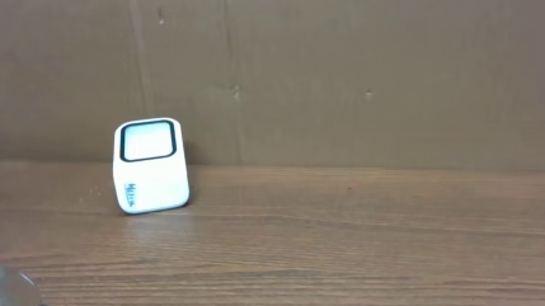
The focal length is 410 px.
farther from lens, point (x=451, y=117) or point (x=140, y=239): point (x=451, y=117)
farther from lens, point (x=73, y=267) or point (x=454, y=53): point (x=454, y=53)
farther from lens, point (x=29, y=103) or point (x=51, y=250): point (x=29, y=103)
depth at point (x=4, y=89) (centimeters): 70.5
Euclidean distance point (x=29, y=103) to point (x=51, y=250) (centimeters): 35.0
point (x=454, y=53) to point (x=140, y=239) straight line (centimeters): 45.5
